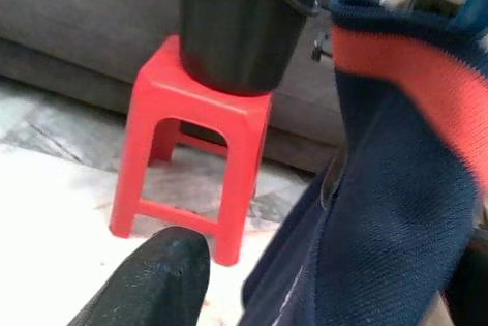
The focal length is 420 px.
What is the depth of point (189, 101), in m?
0.843
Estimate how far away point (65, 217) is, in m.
1.011
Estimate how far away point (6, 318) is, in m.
0.828
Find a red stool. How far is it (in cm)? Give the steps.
Location: (164, 93)
Opposite edges: (126, 134), (258, 163)
Span in the image = √((258 − 126)² + (163 − 134)²) = 135 px
True span ≈ 28.1 cm
Distance from the camera = focal length × true span / span in the image = 420 × 28.1 / 135 = 87.4 cm
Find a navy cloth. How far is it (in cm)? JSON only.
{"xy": [342, 287], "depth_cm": 8.5}
